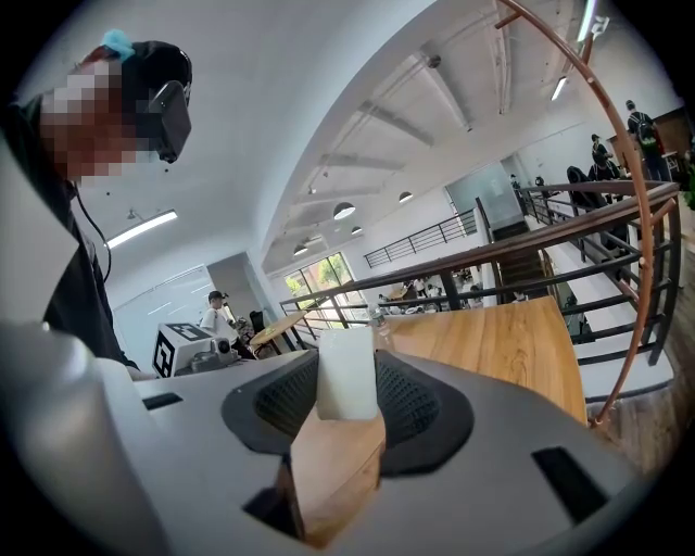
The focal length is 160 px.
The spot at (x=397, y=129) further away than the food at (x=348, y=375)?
Yep

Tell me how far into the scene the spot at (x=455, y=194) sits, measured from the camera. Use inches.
177.8 in

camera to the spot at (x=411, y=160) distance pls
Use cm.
459.1 cm

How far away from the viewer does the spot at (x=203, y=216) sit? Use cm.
248.5 cm

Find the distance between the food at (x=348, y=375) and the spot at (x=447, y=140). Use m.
6.222 m

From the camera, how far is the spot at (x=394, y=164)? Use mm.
4543 mm

